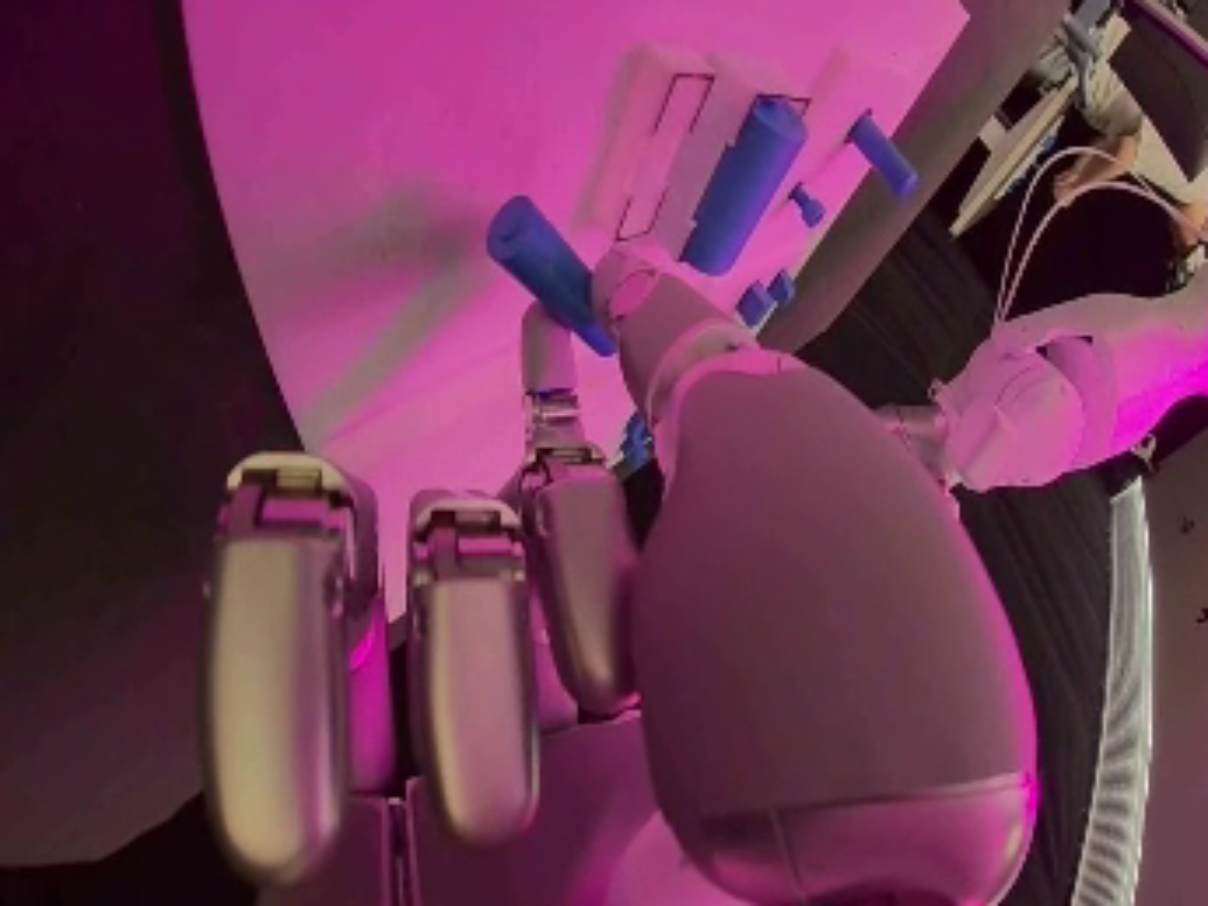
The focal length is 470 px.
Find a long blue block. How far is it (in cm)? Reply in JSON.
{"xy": [747, 183], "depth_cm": 16.1}
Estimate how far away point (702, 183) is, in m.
0.17
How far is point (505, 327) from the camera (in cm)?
17.5
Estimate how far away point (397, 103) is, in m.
0.09
